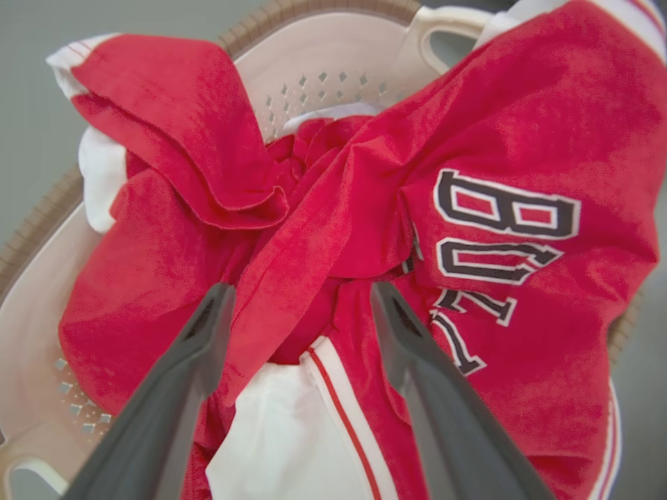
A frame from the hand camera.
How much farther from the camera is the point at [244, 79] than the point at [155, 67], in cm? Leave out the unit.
4.3
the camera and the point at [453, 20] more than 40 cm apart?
no
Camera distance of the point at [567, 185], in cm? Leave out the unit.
15.1
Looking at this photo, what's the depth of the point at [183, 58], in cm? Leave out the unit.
16.1
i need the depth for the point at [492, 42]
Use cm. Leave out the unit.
15.6
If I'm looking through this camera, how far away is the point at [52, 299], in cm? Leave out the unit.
16.9
